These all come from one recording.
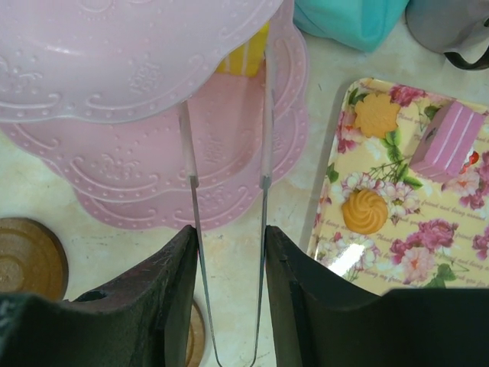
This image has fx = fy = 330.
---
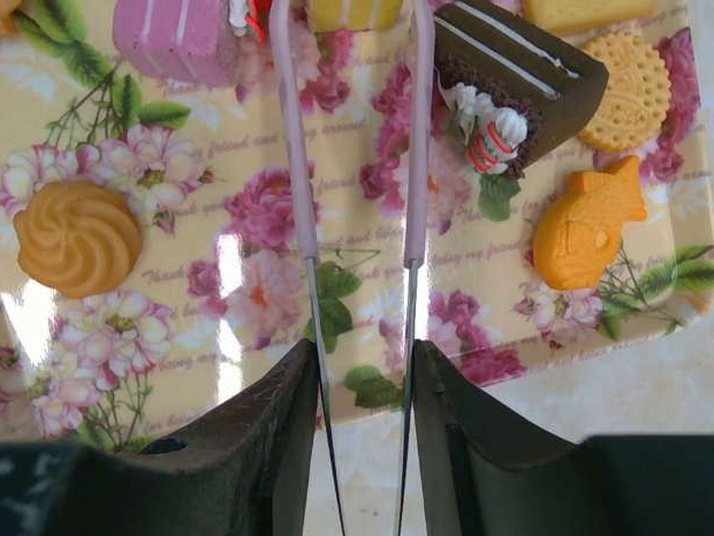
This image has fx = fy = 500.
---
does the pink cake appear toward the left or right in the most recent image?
Left.
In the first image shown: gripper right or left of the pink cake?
Left.
